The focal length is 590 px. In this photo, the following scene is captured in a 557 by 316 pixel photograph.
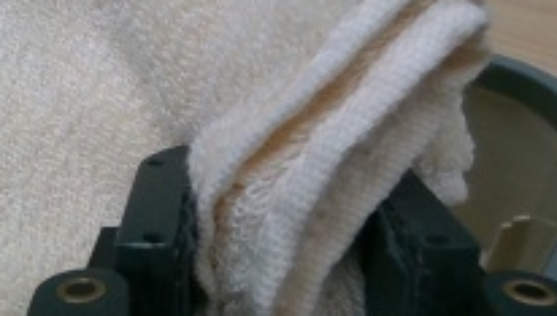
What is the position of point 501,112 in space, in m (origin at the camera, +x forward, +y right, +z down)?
(0.191, 0.069, -0.014)

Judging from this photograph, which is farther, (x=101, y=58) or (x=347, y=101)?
(x=101, y=58)

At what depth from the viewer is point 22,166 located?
10.5 centimetres

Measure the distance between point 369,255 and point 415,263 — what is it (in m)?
0.013

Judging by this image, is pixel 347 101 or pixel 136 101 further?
pixel 136 101

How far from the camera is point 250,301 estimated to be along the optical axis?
81 mm

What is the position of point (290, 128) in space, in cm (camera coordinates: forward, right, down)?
(8.2, 0.1, -0.4)

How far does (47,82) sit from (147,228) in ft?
0.157

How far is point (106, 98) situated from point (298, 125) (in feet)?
0.136

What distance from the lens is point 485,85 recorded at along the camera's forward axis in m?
0.191

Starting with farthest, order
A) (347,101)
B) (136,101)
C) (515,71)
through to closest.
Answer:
1. (515,71)
2. (136,101)
3. (347,101)

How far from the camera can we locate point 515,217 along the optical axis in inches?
8.05

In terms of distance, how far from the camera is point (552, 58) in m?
0.309

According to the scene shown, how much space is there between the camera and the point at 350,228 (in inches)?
3.35

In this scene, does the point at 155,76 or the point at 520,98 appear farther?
the point at 520,98

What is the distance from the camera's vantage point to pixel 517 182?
0.646 ft

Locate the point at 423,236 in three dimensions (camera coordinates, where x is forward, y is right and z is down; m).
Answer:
(0.077, 0.018, 0.010)

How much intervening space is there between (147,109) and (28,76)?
26mm

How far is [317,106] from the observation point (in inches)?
3.22

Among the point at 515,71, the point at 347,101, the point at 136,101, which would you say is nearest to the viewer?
the point at 347,101

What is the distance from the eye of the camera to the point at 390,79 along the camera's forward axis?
0.080 metres

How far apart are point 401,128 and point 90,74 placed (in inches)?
2.22
